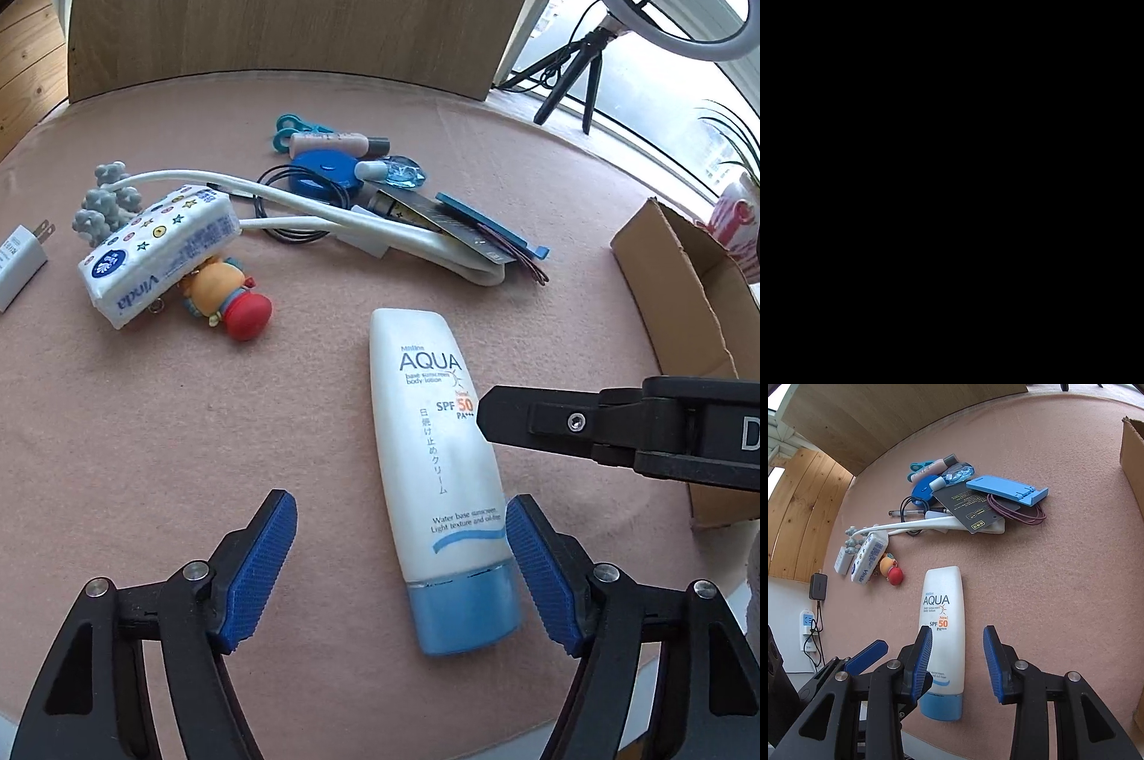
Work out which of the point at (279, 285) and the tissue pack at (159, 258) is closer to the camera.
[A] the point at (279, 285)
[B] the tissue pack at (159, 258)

B

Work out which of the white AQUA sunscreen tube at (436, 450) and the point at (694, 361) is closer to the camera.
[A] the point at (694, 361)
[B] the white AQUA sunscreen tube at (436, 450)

B

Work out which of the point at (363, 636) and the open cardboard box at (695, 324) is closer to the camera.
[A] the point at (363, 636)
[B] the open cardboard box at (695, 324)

A

